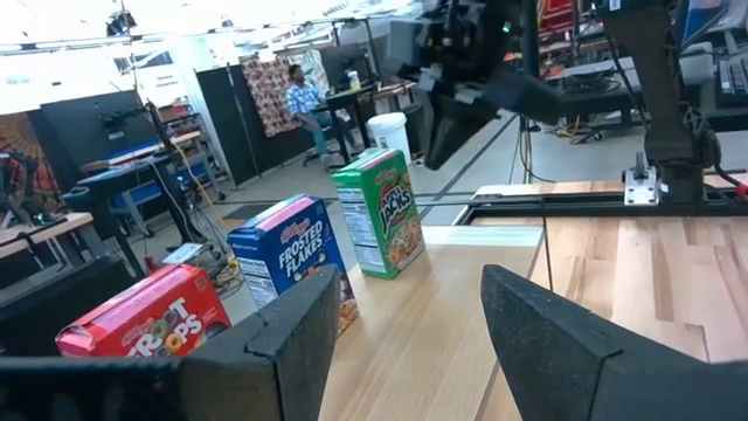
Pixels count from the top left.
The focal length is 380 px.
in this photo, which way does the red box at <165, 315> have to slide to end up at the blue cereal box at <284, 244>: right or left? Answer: Right.
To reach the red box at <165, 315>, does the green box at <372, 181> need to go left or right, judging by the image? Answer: Left.
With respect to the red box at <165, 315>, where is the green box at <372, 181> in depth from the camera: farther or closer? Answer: Farther.
